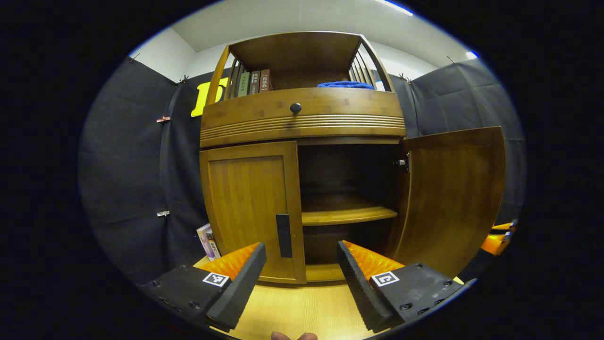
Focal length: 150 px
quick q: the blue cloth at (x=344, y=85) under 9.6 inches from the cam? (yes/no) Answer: No
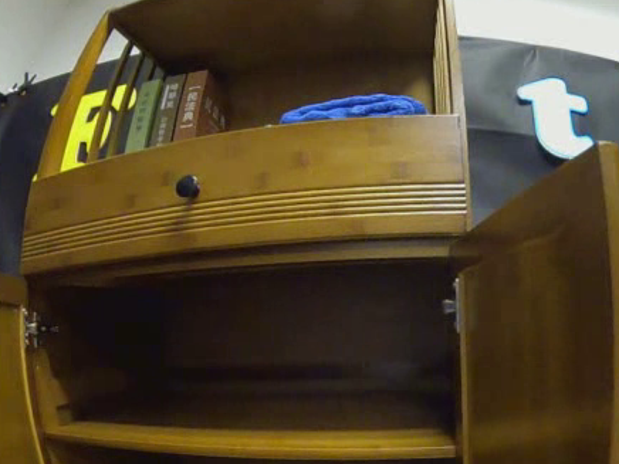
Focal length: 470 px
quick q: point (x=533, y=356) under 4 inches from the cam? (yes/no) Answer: No
